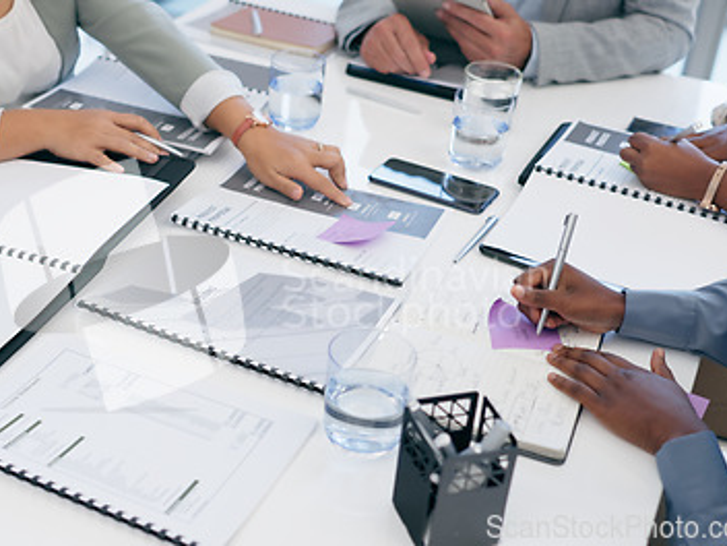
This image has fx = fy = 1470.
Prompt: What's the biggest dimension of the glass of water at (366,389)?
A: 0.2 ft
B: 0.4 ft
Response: B

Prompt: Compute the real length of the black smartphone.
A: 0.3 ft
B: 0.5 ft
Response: B

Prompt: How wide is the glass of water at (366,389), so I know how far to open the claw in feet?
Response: 0.2 ft

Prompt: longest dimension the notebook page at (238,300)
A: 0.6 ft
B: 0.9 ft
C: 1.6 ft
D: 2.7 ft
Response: B

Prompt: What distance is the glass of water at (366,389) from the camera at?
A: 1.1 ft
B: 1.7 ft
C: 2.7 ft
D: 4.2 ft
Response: D

